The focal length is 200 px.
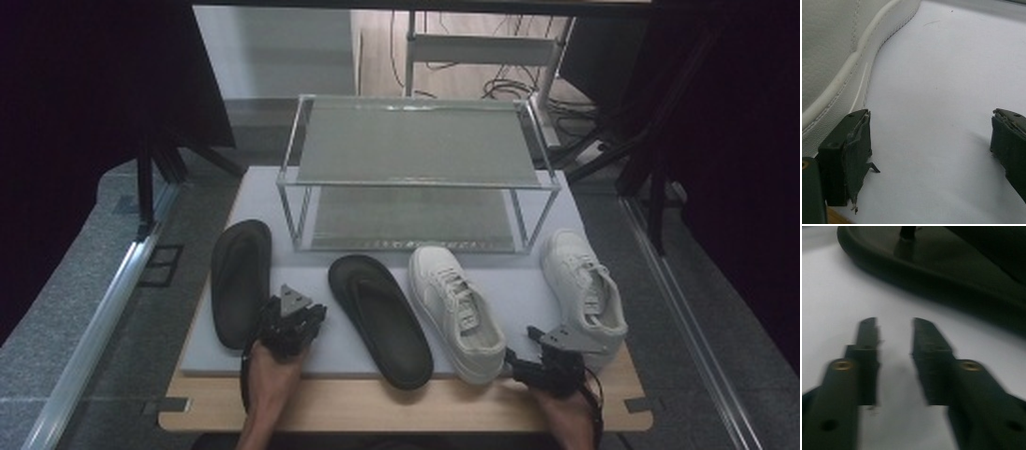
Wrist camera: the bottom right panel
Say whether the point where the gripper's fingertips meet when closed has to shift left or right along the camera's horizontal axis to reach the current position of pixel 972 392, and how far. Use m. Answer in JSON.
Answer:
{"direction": "right", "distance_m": 0.025}

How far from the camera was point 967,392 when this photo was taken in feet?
0.21

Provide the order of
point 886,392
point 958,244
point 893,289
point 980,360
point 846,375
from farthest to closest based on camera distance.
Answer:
point 958,244
point 893,289
point 980,360
point 886,392
point 846,375

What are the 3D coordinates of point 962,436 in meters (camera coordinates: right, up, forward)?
(0.015, -0.032, 0.068)

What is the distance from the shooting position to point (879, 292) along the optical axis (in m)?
0.15

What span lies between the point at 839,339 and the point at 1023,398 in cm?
10.9

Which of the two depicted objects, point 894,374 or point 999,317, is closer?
point 894,374

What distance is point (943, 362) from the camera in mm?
81

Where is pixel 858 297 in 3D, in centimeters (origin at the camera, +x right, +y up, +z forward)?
(-4.1, 3.0, 14.4)

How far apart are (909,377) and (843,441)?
75 millimetres

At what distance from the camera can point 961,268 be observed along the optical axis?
0.491 feet

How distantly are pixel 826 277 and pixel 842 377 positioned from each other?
114 mm

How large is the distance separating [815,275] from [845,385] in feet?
0.40

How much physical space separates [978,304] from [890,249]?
0.08m

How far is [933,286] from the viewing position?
0.14 meters

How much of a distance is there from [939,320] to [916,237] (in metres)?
0.08

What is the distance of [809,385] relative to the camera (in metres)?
0.10

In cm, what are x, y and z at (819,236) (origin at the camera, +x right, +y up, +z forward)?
(-8.8, 9.5, 17.6)

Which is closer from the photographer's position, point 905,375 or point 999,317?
point 905,375

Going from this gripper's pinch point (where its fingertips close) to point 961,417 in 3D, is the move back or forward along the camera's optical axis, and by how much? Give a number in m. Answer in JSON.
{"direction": "back", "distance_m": 0.042}

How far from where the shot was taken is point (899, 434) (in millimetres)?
101

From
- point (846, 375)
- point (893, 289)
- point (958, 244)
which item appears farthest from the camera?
point (958, 244)

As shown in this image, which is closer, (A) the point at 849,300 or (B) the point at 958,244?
(A) the point at 849,300

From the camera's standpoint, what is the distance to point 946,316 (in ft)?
0.48

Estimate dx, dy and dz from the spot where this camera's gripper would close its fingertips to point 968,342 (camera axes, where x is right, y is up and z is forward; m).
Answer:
(0.043, -0.001, 0.027)

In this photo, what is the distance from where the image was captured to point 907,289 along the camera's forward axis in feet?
0.51

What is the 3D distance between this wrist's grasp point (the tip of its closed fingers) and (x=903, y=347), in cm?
1.7
